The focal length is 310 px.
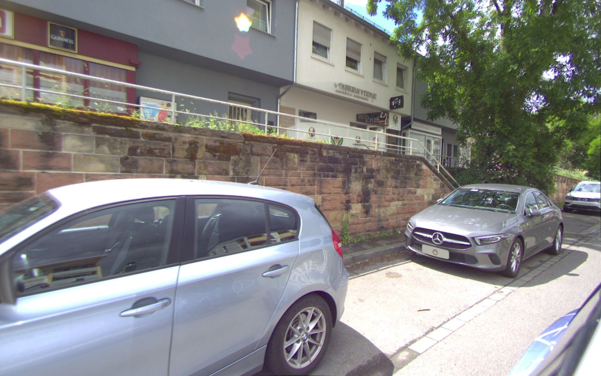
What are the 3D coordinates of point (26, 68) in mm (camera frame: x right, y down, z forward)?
(-2824, -1170, 3251)

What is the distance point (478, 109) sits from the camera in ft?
41.5

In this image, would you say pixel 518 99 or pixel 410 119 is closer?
pixel 518 99

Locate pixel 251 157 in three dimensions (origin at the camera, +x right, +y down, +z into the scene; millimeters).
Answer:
(-694, -411, 4842)

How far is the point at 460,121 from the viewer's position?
13.5 metres

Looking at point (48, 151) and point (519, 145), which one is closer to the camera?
point (48, 151)

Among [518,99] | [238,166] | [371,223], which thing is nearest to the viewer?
[238,166]

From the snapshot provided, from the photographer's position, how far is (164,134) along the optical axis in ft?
13.2

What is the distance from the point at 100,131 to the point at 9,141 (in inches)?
31.1

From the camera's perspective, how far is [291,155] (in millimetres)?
5346

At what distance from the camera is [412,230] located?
228 inches

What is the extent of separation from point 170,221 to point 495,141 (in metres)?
12.5

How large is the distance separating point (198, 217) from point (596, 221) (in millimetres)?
15152

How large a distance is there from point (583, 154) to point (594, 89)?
1508 inches

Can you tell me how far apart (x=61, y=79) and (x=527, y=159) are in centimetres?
1347

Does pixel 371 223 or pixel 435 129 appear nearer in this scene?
pixel 371 223

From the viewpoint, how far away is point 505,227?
15.9 ft

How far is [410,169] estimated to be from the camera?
779 centimetres

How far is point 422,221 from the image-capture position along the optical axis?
5428 millimetres

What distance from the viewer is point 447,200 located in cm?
651

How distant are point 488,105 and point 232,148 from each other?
1180cm

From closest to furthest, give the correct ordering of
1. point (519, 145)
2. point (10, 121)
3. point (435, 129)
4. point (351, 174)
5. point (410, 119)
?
1. point (10, 121)
2. point (351, 174)
3. point (519, 145)
4. point (410, 119)
5. point (435, 129)

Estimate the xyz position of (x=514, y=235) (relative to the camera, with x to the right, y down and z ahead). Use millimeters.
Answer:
(3417, 767, 4865)
